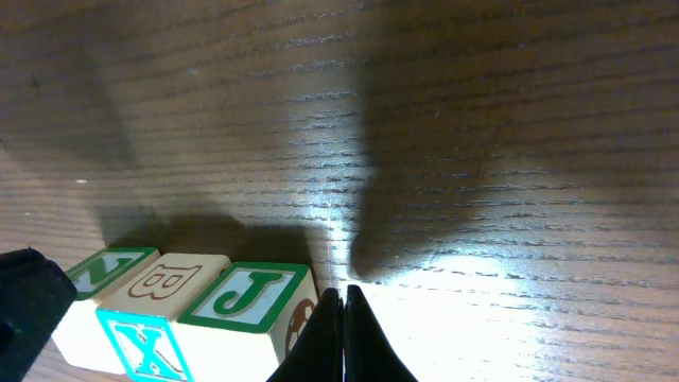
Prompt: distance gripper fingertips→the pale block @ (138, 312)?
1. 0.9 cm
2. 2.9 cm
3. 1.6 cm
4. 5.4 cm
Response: 4.

